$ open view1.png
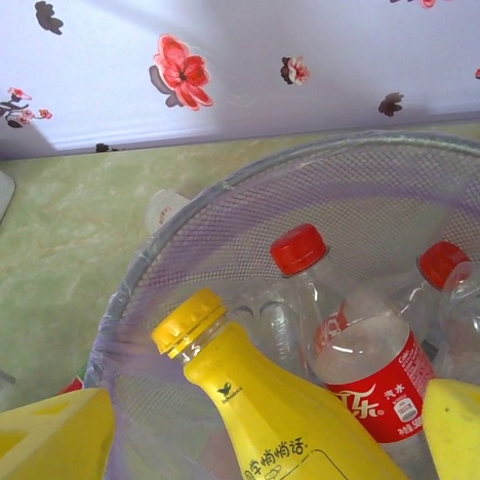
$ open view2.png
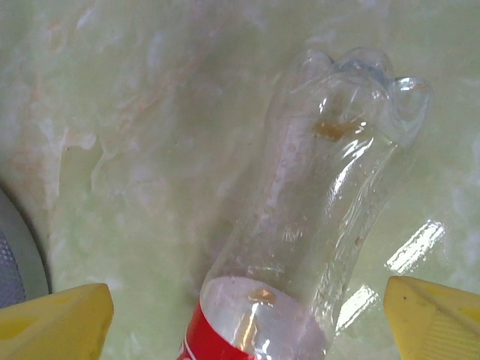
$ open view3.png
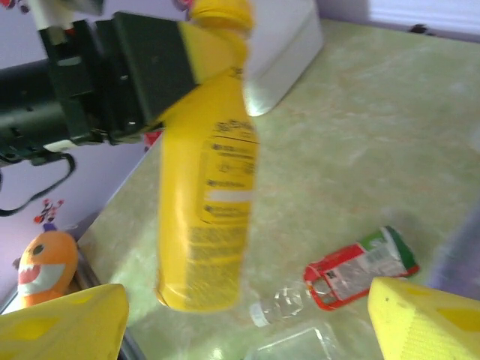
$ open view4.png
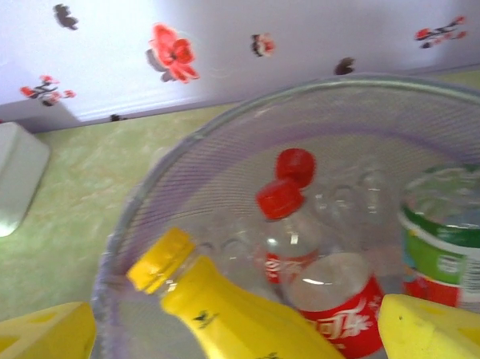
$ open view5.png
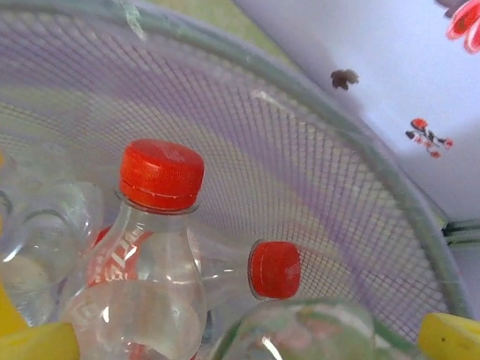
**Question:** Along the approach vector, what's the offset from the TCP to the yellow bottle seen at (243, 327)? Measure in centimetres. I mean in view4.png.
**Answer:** 5.8 centimetres

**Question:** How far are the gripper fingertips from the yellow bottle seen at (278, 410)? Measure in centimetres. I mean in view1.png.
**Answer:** 11.2 centimetres

